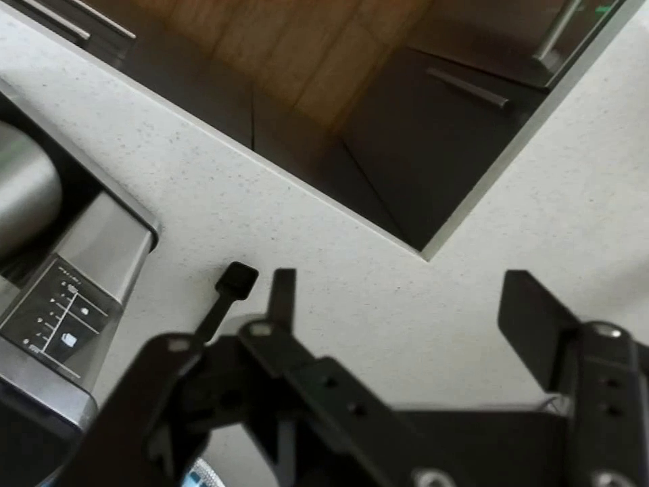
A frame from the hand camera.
the black scoop at pixel <235, 280> distance from viewpoint - 0.624 metres.
far object pixel <486, 374> vs pixel <376, 126> - Pixel <376, 126>.
pixel <49, 318> camera depth - 0.369 metres.
distance from pixel <241, 253> to the black scoop at pixel <235, 280> - 0.035 metres.
farther of pixel <334, 450> and pixel <298, 210> - Pixel <298, 210>.
spatial distance pixel <49, 318> to pixel <297, 299> - 0.353 metres.
